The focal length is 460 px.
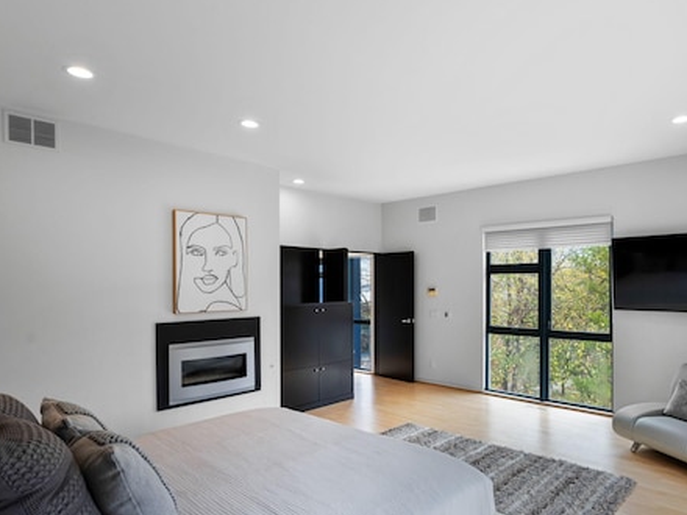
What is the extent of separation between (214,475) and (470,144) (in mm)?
3422

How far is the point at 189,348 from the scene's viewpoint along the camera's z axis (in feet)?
14.8

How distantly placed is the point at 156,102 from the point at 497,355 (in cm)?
482

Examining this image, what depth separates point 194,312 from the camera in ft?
15.0

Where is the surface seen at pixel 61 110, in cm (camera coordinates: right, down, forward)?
(-206, -108, 381)

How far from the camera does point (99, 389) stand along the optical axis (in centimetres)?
401

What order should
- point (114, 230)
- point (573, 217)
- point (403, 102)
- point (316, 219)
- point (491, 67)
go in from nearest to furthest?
point (491, 67)
point (403, 102)
point (114, 230)
point (573, 217)
point (316, 219)

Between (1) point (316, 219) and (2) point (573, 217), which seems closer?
(2) point (573, 217)

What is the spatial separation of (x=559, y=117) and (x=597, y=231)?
2094 mm

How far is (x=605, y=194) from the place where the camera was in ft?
16.0

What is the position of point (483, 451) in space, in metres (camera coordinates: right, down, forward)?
(1.24, 1.72, 3.82)

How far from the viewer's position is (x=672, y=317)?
431cm

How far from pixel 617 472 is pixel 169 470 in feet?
10.7

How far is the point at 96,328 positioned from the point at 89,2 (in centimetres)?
257

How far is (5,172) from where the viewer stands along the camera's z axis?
12.3 feet

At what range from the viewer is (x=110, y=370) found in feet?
13.4

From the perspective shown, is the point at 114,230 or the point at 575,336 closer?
the point at 114,230

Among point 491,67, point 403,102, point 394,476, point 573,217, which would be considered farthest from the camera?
point 573,217

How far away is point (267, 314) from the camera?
5111 millimetres

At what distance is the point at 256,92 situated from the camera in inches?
130

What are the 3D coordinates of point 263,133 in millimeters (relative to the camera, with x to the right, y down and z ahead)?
(-659, -1052, 4135)

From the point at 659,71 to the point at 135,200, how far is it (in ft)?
13.6
